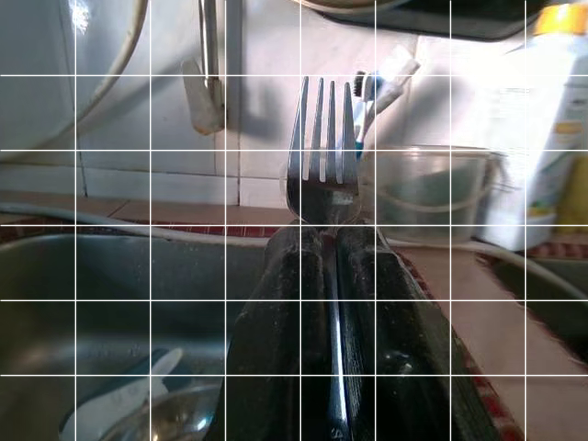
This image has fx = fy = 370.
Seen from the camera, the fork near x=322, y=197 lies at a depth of 11.4cm.
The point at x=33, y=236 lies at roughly 36.4cm from the camera.
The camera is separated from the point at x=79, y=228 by 37.9cm.
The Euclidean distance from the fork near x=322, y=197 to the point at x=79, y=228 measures 35.1cm.
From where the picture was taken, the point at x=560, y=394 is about 19.9cm away.
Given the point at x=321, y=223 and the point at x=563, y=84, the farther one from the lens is the point at x=563, y=84.
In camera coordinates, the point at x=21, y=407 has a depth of 34.4cm.
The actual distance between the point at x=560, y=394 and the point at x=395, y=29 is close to 35.4cm.
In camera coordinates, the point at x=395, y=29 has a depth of 39.1cm.
